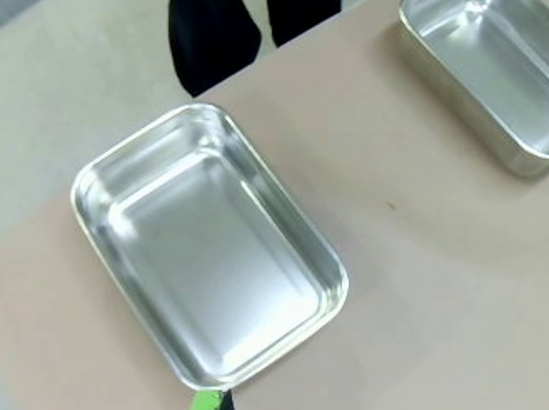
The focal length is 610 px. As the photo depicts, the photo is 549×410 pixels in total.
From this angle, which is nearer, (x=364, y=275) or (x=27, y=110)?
(x=364, y=275)

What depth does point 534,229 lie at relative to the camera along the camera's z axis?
44.9 centimetres

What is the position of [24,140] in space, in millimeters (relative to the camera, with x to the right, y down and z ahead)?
(-666, -175, 1513)

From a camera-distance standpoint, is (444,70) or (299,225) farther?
(444,70)

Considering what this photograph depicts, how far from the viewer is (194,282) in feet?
1.427

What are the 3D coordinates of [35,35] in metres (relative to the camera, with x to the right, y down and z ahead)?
(-0.704, -0.496, 1.638)

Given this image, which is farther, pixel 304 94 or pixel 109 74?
pixel 109 74

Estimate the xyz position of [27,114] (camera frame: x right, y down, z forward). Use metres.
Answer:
(-0.673, -0.250, 1.544)

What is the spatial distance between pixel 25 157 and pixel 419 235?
130.2cm

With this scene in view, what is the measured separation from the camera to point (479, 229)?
1.476ft

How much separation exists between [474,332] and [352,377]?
97 millimetres

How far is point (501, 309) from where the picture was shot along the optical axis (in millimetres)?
426

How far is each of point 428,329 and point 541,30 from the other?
0.916ft

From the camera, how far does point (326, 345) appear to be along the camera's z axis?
0.418 meters

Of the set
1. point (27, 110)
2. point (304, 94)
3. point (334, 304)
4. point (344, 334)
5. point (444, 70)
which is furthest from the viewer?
point (27, 110)

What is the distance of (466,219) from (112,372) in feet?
0.952

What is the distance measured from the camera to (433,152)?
0.474m

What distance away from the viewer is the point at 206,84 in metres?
1.380

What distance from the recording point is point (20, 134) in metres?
1.521

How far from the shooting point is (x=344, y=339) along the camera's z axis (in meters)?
0.420

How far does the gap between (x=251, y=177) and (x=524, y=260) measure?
21.9cm

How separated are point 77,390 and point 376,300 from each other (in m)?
0.228

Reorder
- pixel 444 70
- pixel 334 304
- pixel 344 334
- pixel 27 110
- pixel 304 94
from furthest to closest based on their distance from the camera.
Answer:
1. pixel 27 110
2. pixel 304 94
3. pixel 444 70
4. pixel 344 334
5. pixel 334 304
